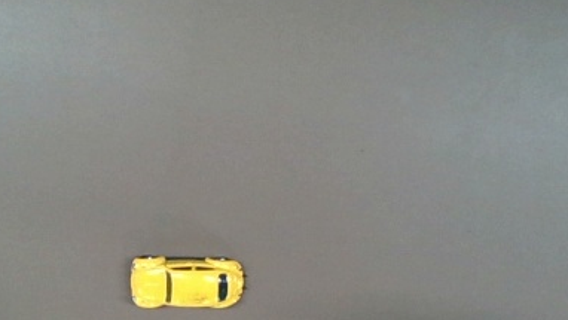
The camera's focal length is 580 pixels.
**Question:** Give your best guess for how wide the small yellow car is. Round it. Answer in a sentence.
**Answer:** The true width of the small yellow car is 4 cm.

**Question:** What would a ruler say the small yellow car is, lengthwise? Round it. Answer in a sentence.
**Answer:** The physical length of the small yellow car comes to roughly 10 cm.

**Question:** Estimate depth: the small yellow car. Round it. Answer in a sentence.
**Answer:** Measured from the camera, the small yellow car is 52 cm away.

